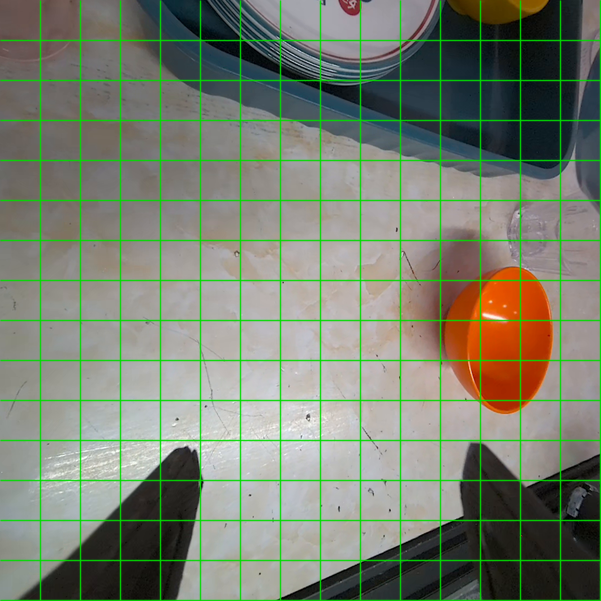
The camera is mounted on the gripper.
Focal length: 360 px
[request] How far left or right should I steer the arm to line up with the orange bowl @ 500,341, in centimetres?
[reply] 16.7 cm right, approximately.
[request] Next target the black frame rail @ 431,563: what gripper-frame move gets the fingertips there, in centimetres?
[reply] I'd say 9.8 cm right, 28.8 cm down and 11.7 cm forward.
